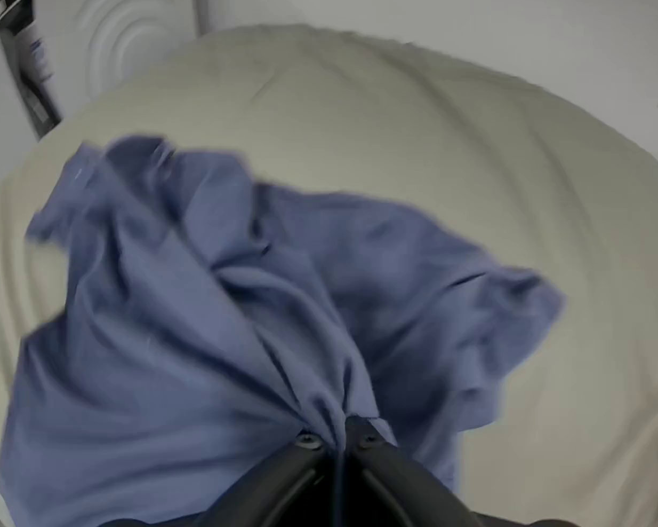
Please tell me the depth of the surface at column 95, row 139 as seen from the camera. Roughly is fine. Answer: around 34 centimeters
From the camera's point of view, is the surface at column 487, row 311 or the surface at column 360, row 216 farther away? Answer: the surface at column 360, row 216
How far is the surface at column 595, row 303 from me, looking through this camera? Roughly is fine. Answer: around 20 centimeters
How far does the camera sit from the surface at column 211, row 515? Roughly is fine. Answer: around 5 centimeters
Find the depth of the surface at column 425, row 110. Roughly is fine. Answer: around 38 centimeters
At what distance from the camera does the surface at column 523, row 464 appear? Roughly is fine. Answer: around 14 centimeters
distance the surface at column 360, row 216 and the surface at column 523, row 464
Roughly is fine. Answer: around 21 centimeters
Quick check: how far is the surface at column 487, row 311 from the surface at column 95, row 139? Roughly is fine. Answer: around 52 centimeters
